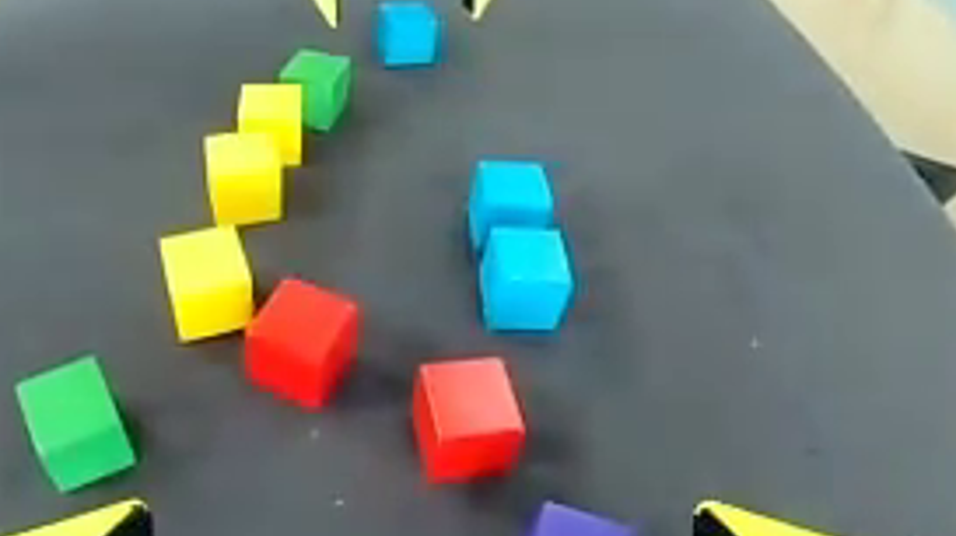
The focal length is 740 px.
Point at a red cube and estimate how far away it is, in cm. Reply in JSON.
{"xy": [470, 429], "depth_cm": 23.2}
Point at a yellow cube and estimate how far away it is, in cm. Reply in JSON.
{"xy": [204, 264], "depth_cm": 26.5}
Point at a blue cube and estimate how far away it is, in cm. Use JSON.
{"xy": [523, 260], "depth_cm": 29.0}
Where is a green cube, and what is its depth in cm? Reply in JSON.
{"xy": [82, 439], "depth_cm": 20.6}
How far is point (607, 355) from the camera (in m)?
0.300
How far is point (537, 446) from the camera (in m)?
0.265
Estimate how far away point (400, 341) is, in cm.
29.1
